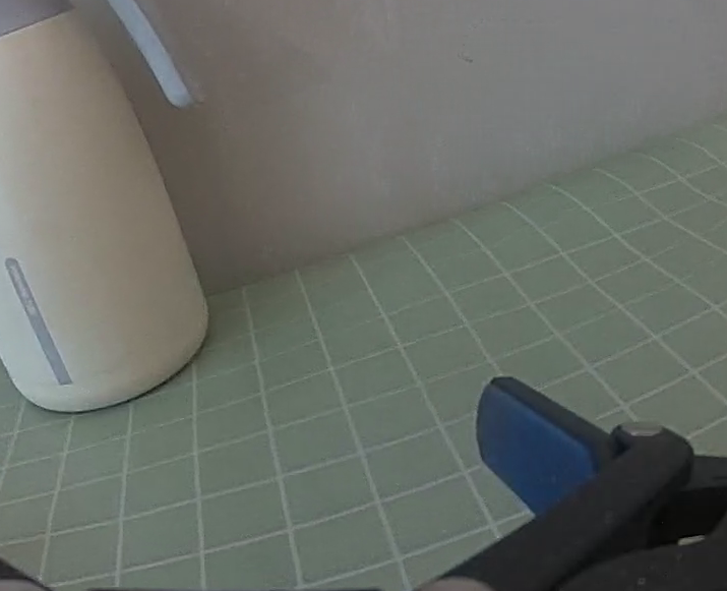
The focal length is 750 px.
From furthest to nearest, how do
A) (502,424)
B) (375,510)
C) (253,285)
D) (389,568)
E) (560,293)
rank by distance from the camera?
(253,285) → (560,293) → (375,510) → (389,568) → (502,424)

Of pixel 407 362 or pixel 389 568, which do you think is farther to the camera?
pixel 407 362

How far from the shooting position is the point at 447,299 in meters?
0.425

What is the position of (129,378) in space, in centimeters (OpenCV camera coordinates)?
(-12.8, 4.8, 40.3)

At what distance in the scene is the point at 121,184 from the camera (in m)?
0.382

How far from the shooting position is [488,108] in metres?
0.517

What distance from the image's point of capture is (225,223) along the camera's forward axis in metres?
0.511

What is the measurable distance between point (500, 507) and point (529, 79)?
13.15 inches

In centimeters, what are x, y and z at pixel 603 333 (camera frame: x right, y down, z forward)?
(11.9, 2.0, 36.3)

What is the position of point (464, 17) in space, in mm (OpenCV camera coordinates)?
(73, -186, 489)

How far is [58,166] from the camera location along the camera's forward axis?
356 millimetres

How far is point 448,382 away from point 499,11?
0.895 feet

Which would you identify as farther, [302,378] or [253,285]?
[253,285]

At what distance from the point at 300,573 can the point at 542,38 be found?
395 millimetres

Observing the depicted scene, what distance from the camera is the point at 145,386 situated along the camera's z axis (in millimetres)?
411

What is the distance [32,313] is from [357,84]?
0.258 m

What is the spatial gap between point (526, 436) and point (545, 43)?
44.9 centimetres

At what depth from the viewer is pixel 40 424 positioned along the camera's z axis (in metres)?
0.410

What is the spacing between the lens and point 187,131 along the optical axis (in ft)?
1.578

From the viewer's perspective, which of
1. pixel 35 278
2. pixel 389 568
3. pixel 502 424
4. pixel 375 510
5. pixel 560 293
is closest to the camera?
pixel 502 424

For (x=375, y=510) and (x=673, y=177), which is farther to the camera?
(x=673, y=177)

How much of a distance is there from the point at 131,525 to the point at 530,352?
0.670ft

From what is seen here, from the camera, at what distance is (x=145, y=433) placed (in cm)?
38.1
